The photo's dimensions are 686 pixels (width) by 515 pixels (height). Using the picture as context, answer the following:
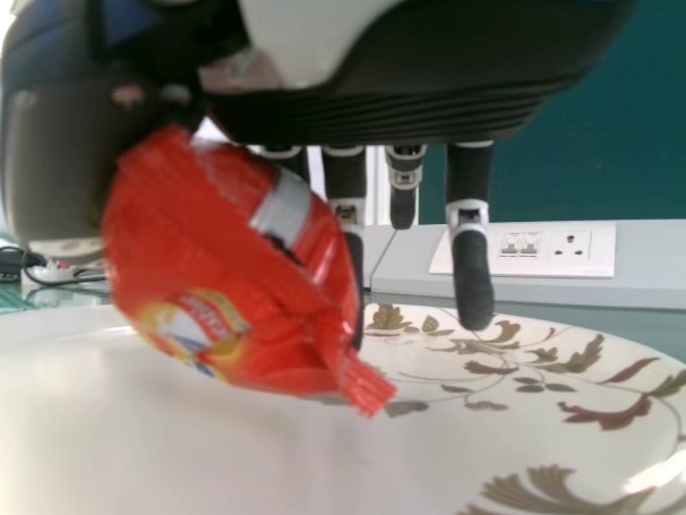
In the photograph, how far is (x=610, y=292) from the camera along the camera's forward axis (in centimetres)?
38.6

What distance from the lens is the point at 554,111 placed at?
488 mm

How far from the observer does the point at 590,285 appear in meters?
0.40

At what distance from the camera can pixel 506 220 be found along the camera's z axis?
0.54 metres

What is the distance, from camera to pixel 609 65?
0.44m

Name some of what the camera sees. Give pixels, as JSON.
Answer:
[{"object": "packet", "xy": [224, 279]}, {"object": "patterned plate", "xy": [524, 438]}]
